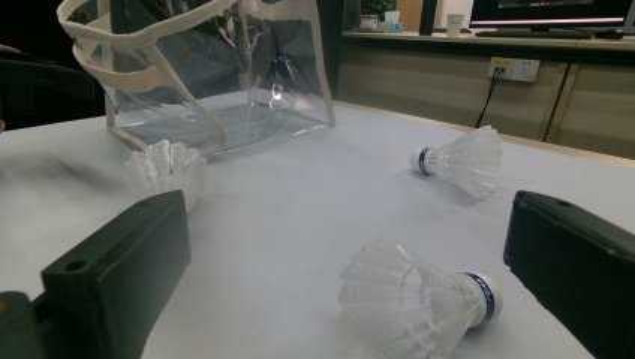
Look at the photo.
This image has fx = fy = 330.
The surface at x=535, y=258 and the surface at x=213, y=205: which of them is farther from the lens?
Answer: The surface at x=213, y=205.
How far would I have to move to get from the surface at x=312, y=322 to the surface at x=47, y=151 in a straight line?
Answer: 40.7 centimeters.
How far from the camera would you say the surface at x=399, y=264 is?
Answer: 15.3 centimeters.
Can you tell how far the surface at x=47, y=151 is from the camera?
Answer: 39.1 centimeters.
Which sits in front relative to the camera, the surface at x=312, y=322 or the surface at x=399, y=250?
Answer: The surface at x=399, y=250.
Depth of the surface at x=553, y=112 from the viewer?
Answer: 127.9 centimeters.
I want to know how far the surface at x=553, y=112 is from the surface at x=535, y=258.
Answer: 151.7 centimeters.
